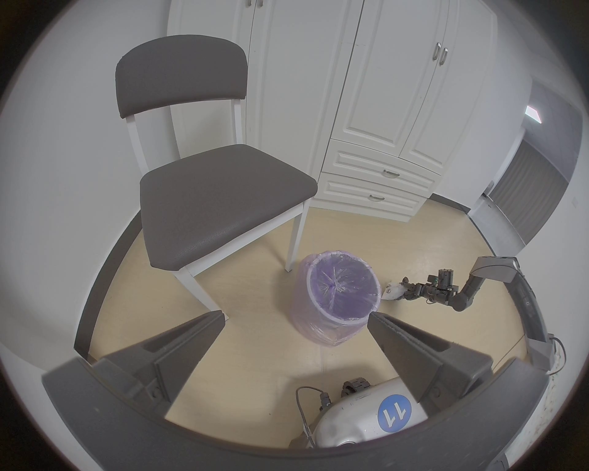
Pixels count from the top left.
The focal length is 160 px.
Looking at the surface at (188, 188) and the surface at (154, 162), the one further back is the surface at (154, 162).
The real-world distance between the surface at (178, 246) and the surface at (154, 162) is approximately 964 millimetres.
The camera is separated from the surface at (190, 173) by 339 millimetres.
Relative to the camera, the surface at (222, 300) sits at a depth of 570 millimetres.
